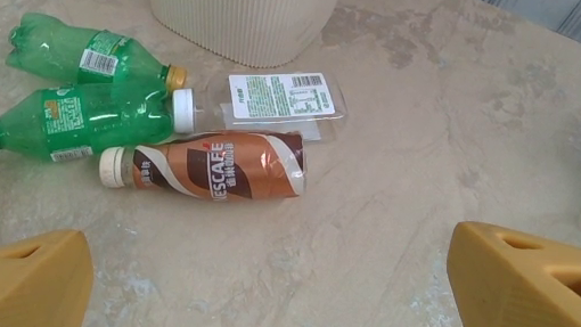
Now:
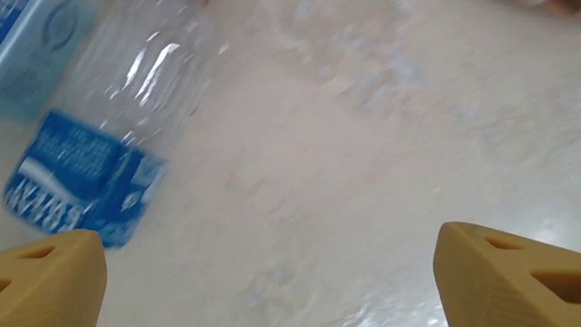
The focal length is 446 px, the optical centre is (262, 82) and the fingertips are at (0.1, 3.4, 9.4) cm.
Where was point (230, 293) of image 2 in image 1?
out of view
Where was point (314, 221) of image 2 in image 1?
out of view
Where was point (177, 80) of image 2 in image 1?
out of view
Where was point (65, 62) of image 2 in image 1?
out of view
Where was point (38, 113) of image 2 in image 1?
out of view
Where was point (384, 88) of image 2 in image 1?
[126, 307]
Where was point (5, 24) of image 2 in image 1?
out of view
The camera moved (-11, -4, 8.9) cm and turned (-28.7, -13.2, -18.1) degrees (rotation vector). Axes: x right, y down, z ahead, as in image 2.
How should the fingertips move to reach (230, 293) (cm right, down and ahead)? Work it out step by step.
Match in image 1: out of view, so can't triangulate
Estimated depth ~ 23.9 cm
Right of the camera = (x - centre x) * depth / focal length = (230 - 262) * 23.9 / 446 = -1.7 cm
Down from the camera = (y - centre y) * depth / focal length = (293 - 82) * 23.9 / 446 = 11.3 cm
From the fingertips = (right, down, depth) - fingertips = (-1.7, 11.3, 23.9) - (0.1, 3.4, 9.4) = (-1.8, 7.9, 14.5) cm
Between the fingers? no
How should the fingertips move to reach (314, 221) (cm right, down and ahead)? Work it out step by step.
Match in image 1: out of view, so can't triangulate
Estimated depth ~ 25.0 cm
Right of the camera = (x - centre x) * depth / focal length = (314 - 262) * 25.0 / 446 = 2.9 cm
Down from the camera = (y - centre y) * depth / focal length = (221 - 82) * 25.0 / 446 = 7.8 cm
From the fingertips = (right, down, depth) - fingertips = (2.9, 7.8, 25.0) - (0.1, 3.4, 9.4) = (2.8, 4.4, 15.6) cm
Between the fingers? no
